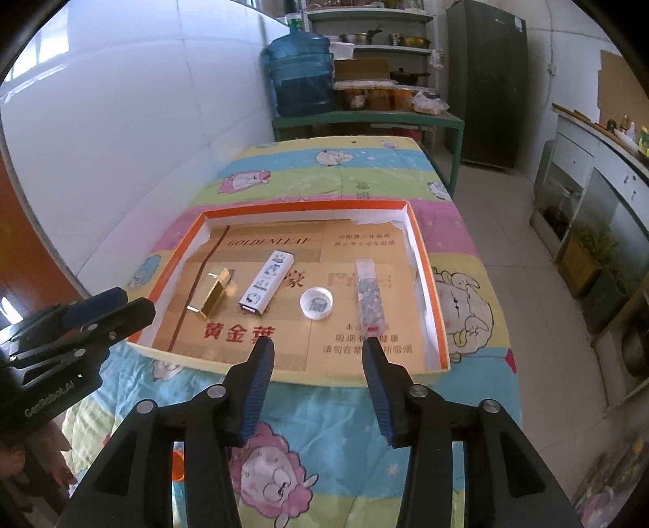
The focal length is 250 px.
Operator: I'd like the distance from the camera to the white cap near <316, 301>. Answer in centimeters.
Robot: Depth: 23.7 cm.
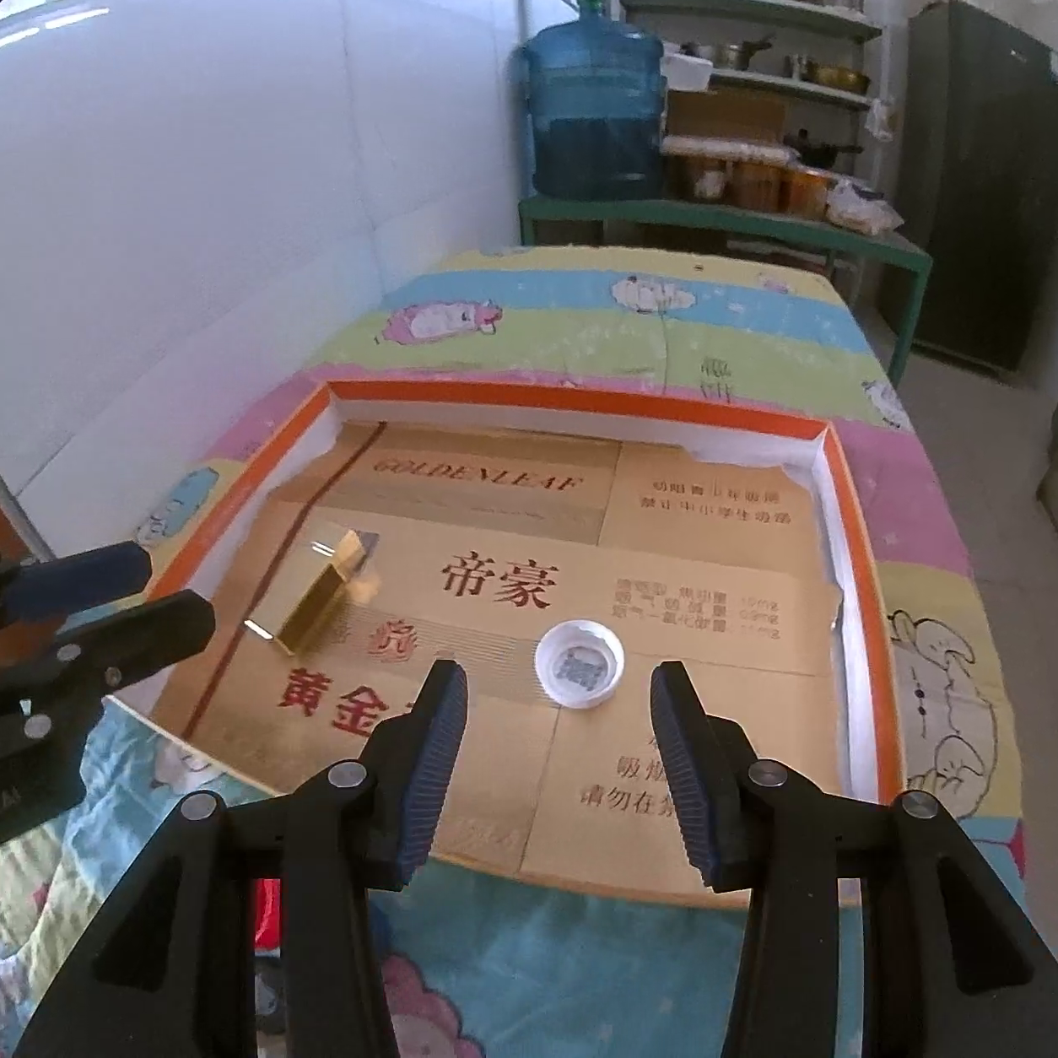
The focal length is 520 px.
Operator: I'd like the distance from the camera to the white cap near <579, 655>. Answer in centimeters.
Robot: Depth: 18.3 cm.
